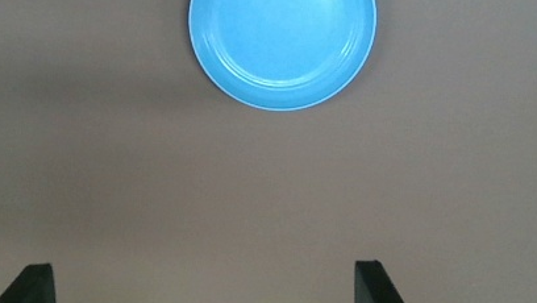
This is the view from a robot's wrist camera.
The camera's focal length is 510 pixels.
### Estimate the straight-line distance from the gripper tips to the blue plate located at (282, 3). (in millimetres) Leave out the unit.
418

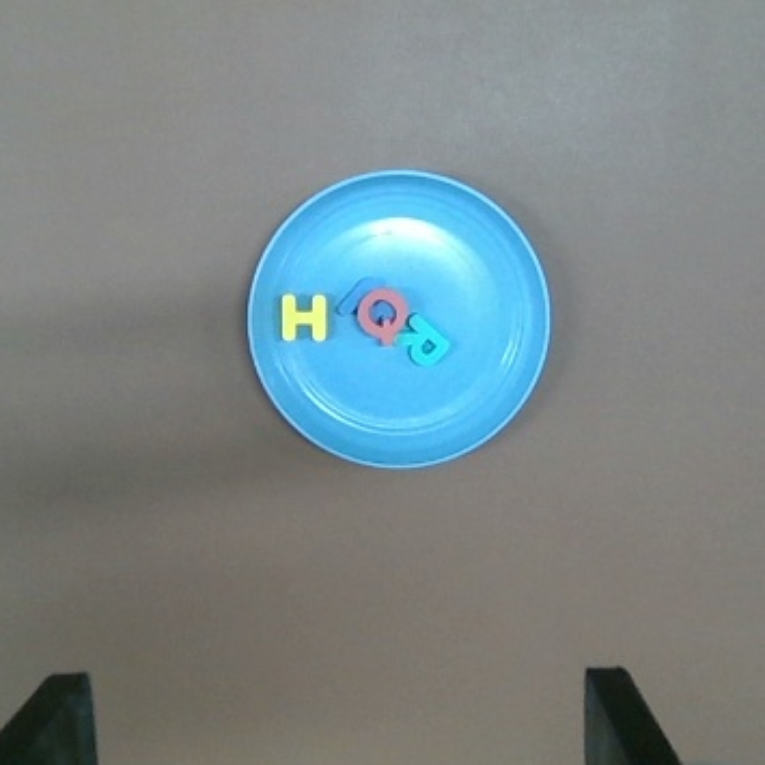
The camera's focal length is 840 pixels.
### Estimate the straight-line distance from the gripper tips to the blue plate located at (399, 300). (in millimetres) Leave out the unit.
405

